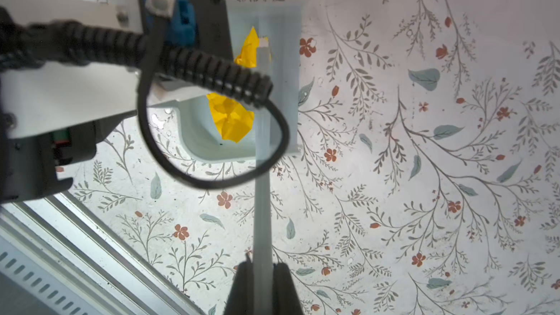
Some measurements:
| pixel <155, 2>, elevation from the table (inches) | 6.2 |
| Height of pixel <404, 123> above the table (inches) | 0.0 |
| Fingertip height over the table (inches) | 6.3 |
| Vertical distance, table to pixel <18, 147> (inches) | 5.4 |
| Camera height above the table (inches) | 9.2 |
